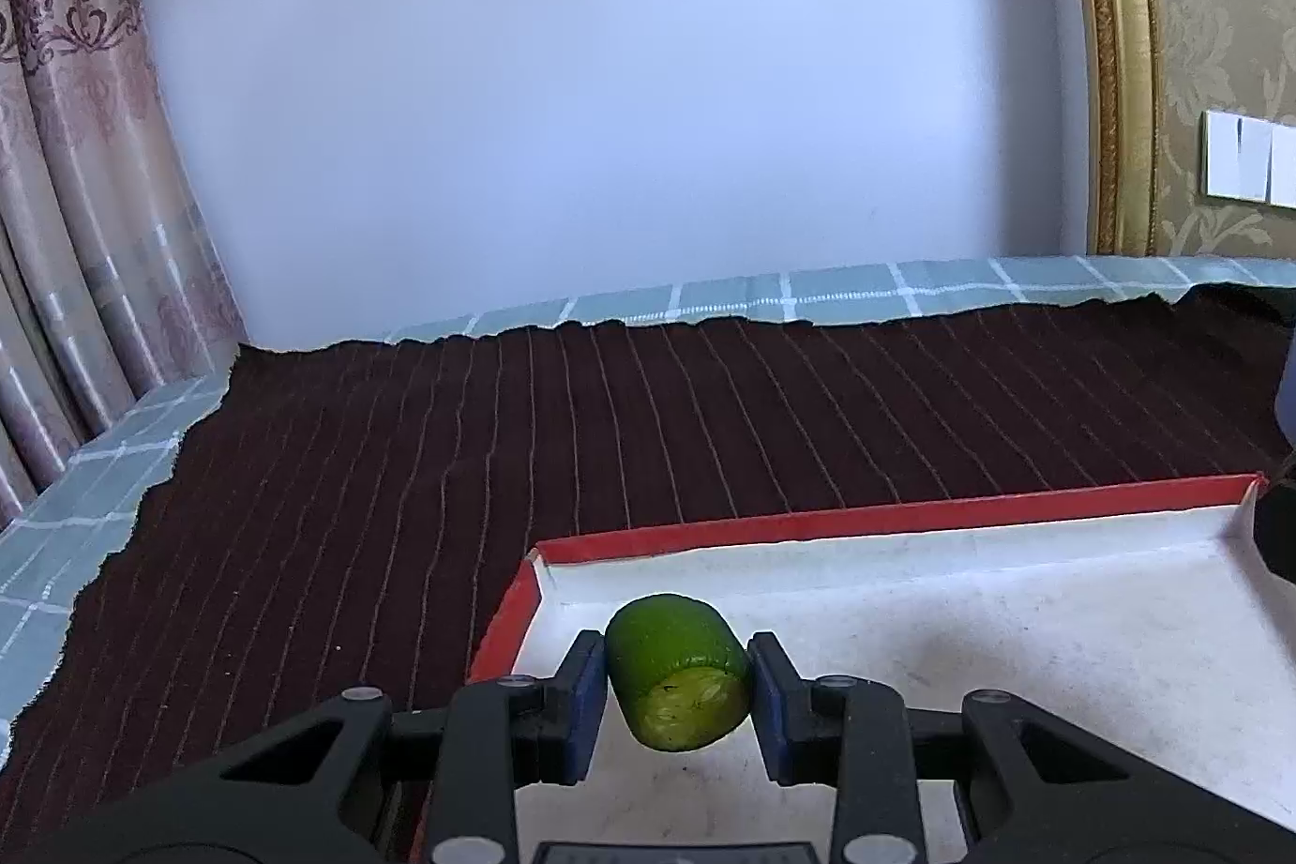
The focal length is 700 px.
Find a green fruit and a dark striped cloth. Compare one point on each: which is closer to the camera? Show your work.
Green fruit: at (680, 674), depth ≈ 12.9 cm
Dark striped cloth: at (341, 530), depth ≈ 36.1 cm
Compare the depths: 12.9 < 36.1
Closer: green fruit
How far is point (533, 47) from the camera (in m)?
0.687
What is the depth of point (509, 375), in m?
0.475
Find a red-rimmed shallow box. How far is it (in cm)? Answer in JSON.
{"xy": [1133, 611], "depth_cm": 22.8}
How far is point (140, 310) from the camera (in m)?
0.827
